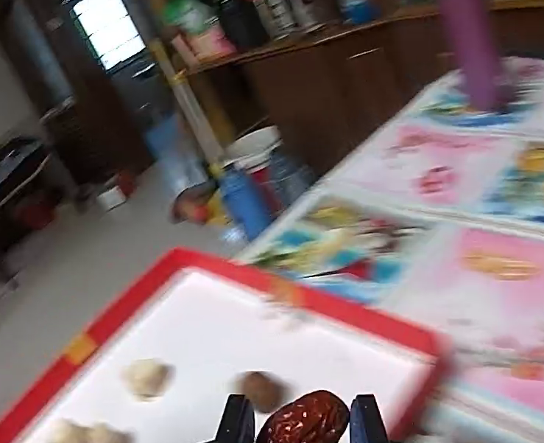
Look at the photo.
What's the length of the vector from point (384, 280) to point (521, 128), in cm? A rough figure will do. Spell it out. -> Twenty-four centimetres
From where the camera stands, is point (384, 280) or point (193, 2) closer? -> Point (384, 280)
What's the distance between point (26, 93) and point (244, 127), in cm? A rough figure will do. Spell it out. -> Three hundred forty centimetres
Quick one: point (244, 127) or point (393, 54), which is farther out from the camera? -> Point (244, 127)
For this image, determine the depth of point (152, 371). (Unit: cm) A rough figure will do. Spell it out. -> Twenty-eight centimetres
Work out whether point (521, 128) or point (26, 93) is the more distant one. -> Point (26, 93)
